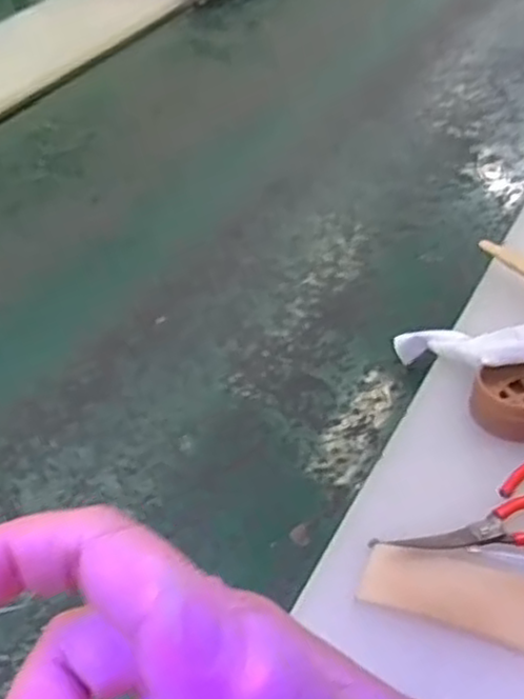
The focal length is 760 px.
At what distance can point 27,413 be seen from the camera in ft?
2.485

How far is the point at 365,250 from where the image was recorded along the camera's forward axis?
0.944 metres

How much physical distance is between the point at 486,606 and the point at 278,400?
1.051 ft

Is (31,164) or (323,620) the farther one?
(31,164)

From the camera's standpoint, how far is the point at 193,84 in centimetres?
135.4

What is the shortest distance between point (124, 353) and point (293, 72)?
72.3 centimetres

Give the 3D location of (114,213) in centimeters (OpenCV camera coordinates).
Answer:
(-19.5, -17.3, 106.1)

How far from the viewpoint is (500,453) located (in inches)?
23.12

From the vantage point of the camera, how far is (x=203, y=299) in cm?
88.8

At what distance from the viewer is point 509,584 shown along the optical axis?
18.59 inches

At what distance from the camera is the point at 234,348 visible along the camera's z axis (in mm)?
807

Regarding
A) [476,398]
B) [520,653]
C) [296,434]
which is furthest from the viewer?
[296,434]

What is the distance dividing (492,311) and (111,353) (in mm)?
393

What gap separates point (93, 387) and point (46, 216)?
1.273ft

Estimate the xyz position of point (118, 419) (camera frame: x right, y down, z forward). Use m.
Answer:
(-0.137, 0.070, 0.732)

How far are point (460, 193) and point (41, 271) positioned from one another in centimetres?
53.9

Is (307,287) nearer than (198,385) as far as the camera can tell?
No

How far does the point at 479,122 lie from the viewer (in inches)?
47.24

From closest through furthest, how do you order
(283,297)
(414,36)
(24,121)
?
(283,297) < (24,121) < (414,36)

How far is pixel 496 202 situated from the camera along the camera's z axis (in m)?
1.000

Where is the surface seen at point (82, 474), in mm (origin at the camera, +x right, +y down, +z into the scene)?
(-164, 116, 693)

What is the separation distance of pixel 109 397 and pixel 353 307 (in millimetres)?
276
